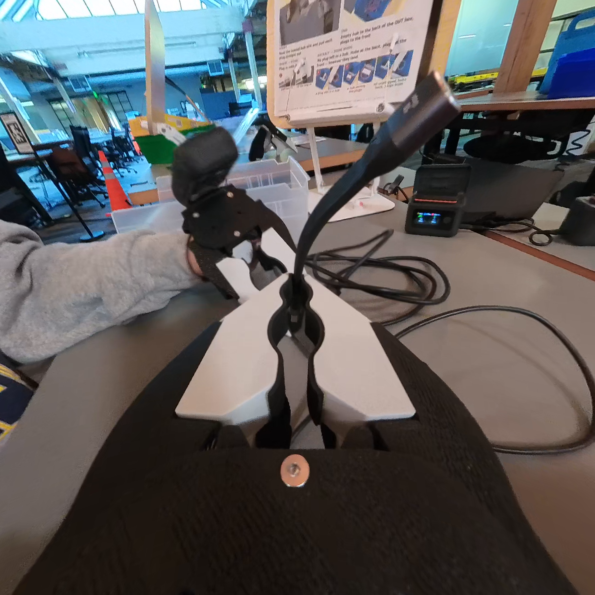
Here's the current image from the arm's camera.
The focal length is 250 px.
> Let me know whether the fuzzy grey sleeve located at 80,283 is farther from the camera than 50 centimetres.
(1) No
(2) Yes
(1)
> If I'm looking through this camera, how far away is the spot at pixel 298,376?
(1) 44.7 centimetres
(2) 22.3 centimetres
(3) 89.9 centimetres
(2)
> The spot at pixel 474,82 — depth?
(1) 349.3 centimetres
(2) 179.0 centimetres
(1)
> Report the depth value at the spot at pixel 54,480.
(1) 57.2 centimetres
(2) 17.8 centimetres
(3) 102.5 centimetres
(4) 31.9 centimetres
(2)
> Please tell me the depth of the spot at pixel 359,335 as seen from the camera.
(1) 68.8 centimetres
(2) 17.7 centimetres
(3) 9.0 centimetres
(4) 34.9 centimetres
(3)
> So how far is the spot at pixel 54,480 from the fuzzy grey sleeve located at 80,283?
(1) 31.3 centimetres
(2) 12.3 centimetres
(3) 19.6 centimetres
(3)
> Compute the depth of the spot at pixel 478,246 in camera coordinates.
(1) 105.0 centimetres
(2) 35.2 centimetres
(3) 50.7 centimetres
(4) 72.9 centimetres
(2)
